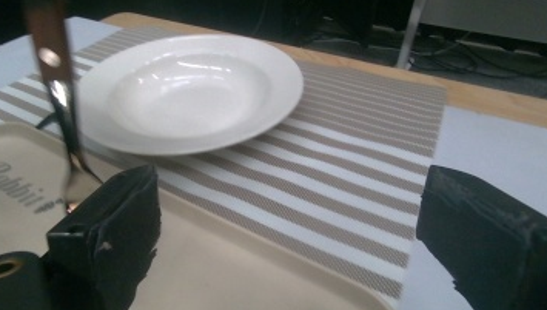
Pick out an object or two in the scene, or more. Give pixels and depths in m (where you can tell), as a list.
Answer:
- fork (60, 97)
- tray (161, 290): 0.192 m
- plate (191, 90): 0.353 m

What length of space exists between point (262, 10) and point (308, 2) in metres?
0.379

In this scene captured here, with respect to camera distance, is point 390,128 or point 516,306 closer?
point 516,306

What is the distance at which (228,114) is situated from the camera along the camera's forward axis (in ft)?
1.044

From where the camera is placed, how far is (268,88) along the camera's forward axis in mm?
325

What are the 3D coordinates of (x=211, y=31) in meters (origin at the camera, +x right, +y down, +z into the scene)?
(-0.101, -0.200, 0.545)

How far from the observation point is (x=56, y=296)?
0.063m

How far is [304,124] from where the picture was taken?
0.320m

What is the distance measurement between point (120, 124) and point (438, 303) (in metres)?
0.272

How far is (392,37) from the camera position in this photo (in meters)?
2.026

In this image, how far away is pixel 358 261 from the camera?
0.212 m

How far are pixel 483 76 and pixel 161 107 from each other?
175.3 centimetres

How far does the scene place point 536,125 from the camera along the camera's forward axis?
35.6 cm

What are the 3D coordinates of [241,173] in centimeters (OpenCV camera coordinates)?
(-2.6, 1.5, 26.9)

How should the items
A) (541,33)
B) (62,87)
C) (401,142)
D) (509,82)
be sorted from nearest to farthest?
(62,87) < (401,142) < (541,33) < (509,82)

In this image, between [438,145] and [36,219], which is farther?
[438,145]

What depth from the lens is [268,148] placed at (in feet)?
0.958

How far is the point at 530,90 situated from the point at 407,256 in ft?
5.732
